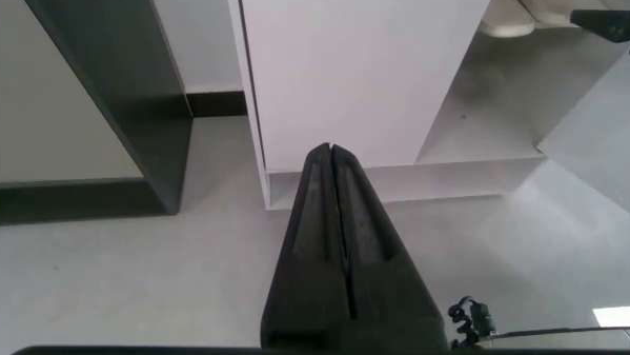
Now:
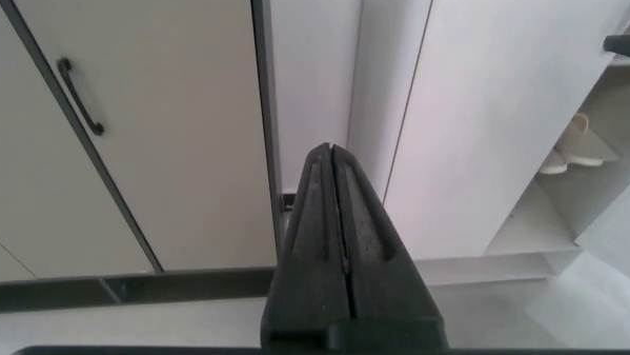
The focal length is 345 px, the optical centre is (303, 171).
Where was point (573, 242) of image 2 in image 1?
[536, 149]
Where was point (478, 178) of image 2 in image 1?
[386, 36]
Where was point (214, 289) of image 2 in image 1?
[82, 207]
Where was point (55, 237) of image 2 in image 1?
out of view
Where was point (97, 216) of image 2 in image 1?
out of view
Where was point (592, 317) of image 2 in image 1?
[549, 239]
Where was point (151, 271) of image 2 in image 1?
out of view
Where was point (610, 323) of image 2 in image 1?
[568, 246]
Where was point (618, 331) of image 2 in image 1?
[576, 254]
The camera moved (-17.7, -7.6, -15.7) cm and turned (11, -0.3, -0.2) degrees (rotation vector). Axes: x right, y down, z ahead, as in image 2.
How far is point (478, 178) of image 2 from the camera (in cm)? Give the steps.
Match in image 1: (386, 36)
Lens distortion: small
Without the rotation = (386, 36) rotated by (-11, 0.3, 0.2) degrees = (384, 108)
Shift in x = 384 − 478 = -94 px
Pixels from centre = 384 − 303 = 81 px
Depth = (focal length × move right − pixels from centre × move ahead) / shift = (345 × (-17.7) − 81 × (-15.7)) / (-94) = (-6106.5 − (-1271.7)) / (-94) = -4834.8 / (-94) = 51.4 cm
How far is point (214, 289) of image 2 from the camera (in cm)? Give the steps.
Match in image 1: (82, 207)
Lens distortion: small
Without the rotation = (82, 207) rotated by (-11, 0.3, 0.2) degrees = (76, 275)
Shift in x = 76 − 214 = -138 px
Pixels from centre = 76 − 303 = -227 px
Depth = (focal length × move right − pixels from centre × move ahead) / shift = (345 × (-17.7) − (-227) × (-15.7)) / (-138) = (-6106.5 − 3563.9) / (-138) = -9670.4 / (-138) = 70.1 cm
